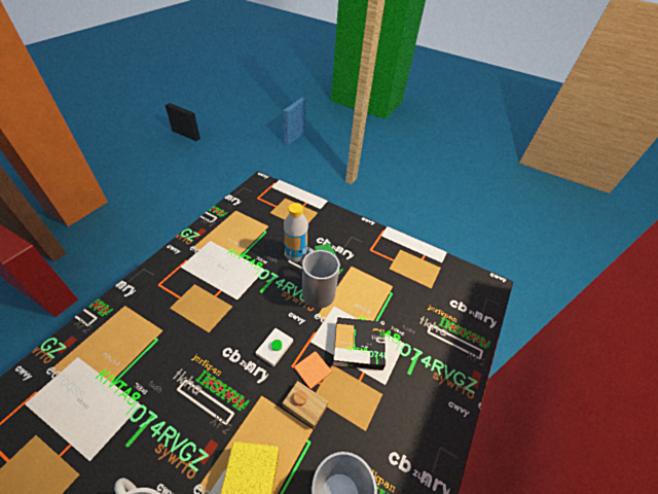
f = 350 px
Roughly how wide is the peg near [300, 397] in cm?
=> ~2.3 cm
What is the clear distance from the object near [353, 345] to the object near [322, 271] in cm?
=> ~4.3 cm
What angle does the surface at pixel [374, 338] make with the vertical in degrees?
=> ~90°
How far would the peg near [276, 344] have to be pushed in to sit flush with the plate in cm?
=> ~0.9 cm
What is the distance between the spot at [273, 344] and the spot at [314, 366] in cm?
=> ~8.8 cm
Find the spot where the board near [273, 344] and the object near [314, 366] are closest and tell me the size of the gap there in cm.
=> ~3.3 cm
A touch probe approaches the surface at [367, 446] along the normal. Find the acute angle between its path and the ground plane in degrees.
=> ~90°
